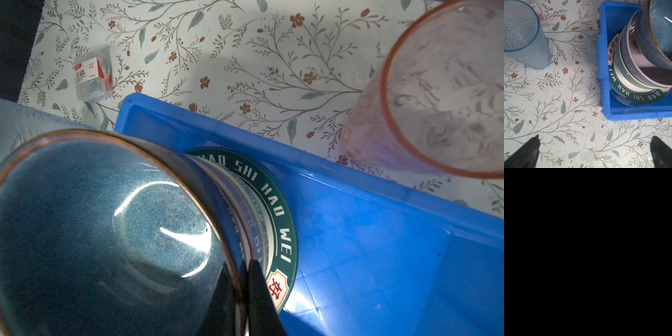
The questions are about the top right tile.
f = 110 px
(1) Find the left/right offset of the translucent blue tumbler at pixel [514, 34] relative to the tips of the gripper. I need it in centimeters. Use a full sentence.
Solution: The horizontal offset in the image from the tool tip to the translucent blue tumbler at pixel [514, 34] is 16.1 centimeters left.
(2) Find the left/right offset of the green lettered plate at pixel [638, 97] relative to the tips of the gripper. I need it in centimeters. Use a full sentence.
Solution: The horizontal offset in the image from the tool tip to the green lettered plate at pixel [638, 97] is 11.5 centimeters right.
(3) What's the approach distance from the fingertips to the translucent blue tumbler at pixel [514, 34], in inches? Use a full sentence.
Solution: The forward offset of the translucent blue tumbler at pixel [514, 34] from the gripper's fingertips along the tool axis is 7.6 inches.
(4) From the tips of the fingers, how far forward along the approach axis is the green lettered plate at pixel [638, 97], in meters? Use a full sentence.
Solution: The green lettered plate at pixel [638, 97] lies ahead of the gripper tips, along the gripper axis, by 0.172 meters.
